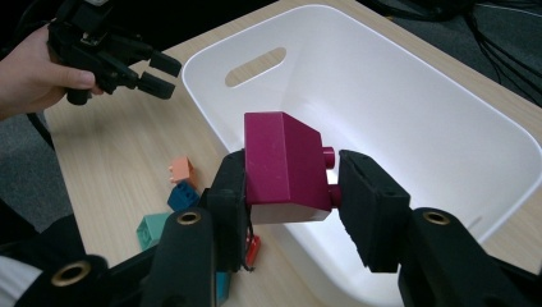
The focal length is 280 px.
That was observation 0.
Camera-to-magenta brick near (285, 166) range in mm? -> 90
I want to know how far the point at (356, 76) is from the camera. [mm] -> 315
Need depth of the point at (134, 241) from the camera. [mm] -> 318
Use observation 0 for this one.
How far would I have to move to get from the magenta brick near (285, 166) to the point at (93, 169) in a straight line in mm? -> 375
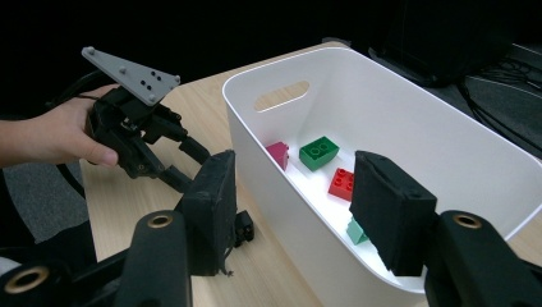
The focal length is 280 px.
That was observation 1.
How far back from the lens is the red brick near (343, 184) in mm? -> 355
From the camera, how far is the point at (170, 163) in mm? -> 407
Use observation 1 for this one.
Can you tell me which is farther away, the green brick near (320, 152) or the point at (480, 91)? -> point at (480, 91)
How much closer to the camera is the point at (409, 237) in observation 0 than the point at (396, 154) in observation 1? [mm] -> 270
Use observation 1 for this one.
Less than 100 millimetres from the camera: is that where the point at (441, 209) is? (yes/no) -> no
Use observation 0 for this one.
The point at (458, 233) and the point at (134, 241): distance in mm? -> 334
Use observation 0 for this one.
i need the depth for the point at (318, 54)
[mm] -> 337
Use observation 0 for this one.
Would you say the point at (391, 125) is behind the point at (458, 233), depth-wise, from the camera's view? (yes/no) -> yes
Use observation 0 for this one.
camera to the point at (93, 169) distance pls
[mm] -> 374
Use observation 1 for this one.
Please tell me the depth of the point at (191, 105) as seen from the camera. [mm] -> 502
